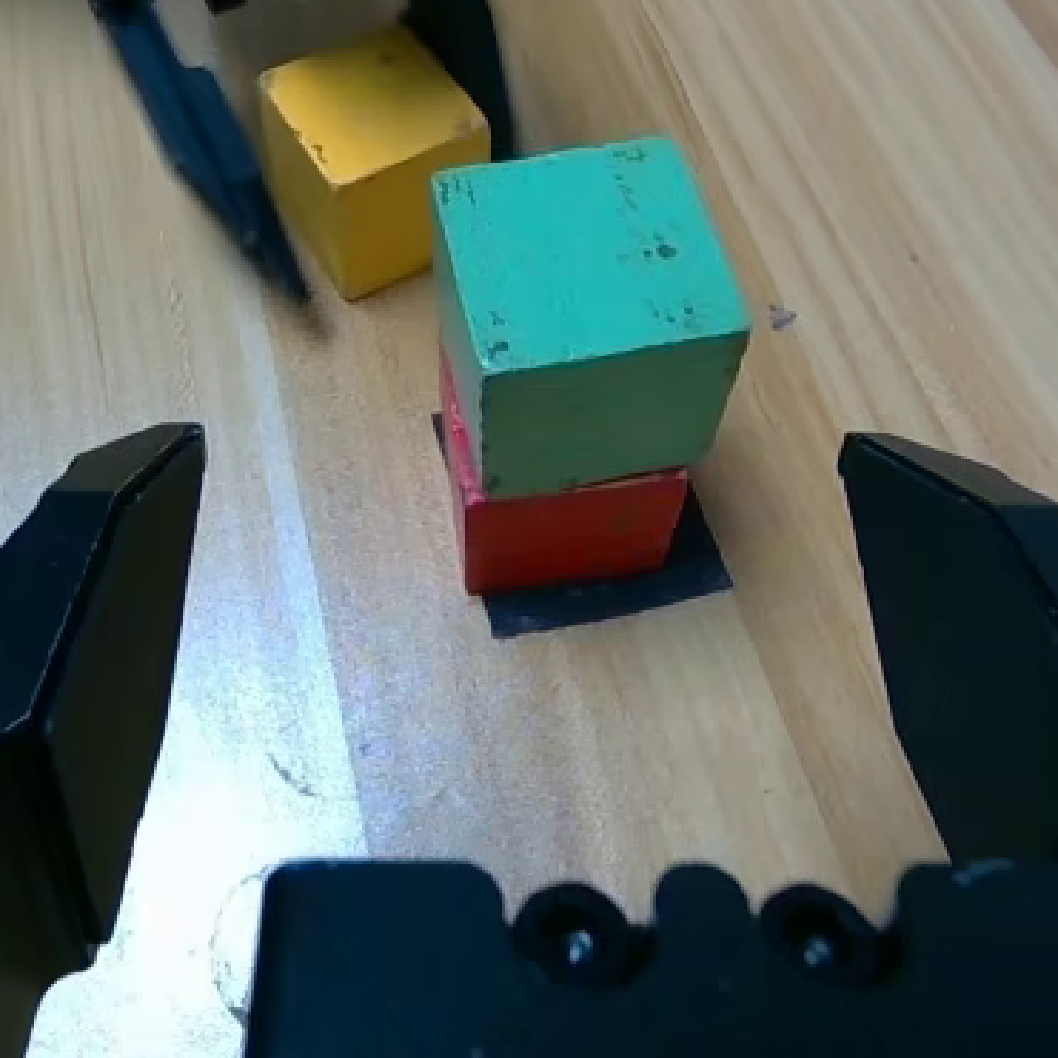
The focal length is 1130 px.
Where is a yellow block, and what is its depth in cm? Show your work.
Pixel: (360, 121)
Edge pixels: (335, 52), (424, 265)
Apparent span = √((424 - 335)² + (265 - 52)²) = 231 px
Real span ≈ 5.4 cm
Distance = focal length · real span / apparent span = 1130 · 5.4 / 231 = 26.4 cm
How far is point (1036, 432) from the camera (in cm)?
23.8
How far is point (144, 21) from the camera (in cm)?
24.7
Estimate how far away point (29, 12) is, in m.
0.32
